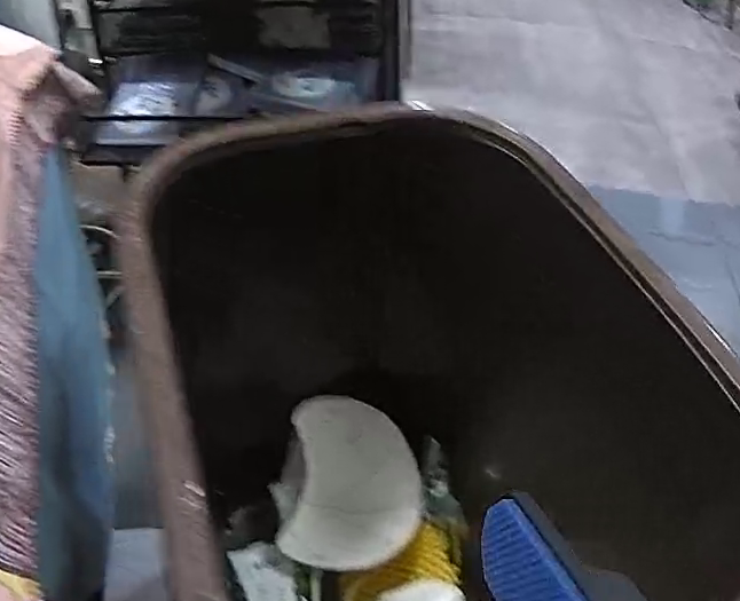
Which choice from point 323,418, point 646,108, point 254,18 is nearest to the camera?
point 323,418

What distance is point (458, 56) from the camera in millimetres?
2423

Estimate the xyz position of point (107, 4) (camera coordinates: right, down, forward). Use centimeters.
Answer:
(-29.2, -35.1, 73.1)

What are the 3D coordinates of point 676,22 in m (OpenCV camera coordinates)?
(1.499, -1.268, 2.920)

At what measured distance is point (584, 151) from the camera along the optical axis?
1.934 metres

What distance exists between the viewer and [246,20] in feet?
2.466

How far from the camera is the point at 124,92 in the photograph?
2.567 ft

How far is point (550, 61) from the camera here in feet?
8.006

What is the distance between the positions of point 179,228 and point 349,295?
0.128 meters

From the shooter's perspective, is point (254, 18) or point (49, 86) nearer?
point (49, 86)

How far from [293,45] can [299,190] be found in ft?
1.504

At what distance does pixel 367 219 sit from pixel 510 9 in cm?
283.3

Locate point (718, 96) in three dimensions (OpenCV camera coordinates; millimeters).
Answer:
(1317, -726, 2299)

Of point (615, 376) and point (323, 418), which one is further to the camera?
point (323, 418)

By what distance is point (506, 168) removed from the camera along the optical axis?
0.358 m

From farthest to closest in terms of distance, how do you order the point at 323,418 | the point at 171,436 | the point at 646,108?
the point at 646,108 → the point at 323,418 → the point at 171,436

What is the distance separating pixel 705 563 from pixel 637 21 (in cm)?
315.6

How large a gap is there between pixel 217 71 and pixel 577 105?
1653mm

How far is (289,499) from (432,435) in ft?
0.359

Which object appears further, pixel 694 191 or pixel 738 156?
pixel 738 156

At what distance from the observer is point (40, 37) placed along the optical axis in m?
1.237

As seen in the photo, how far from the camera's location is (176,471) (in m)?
0.192

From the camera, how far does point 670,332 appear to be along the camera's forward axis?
0.268 meters
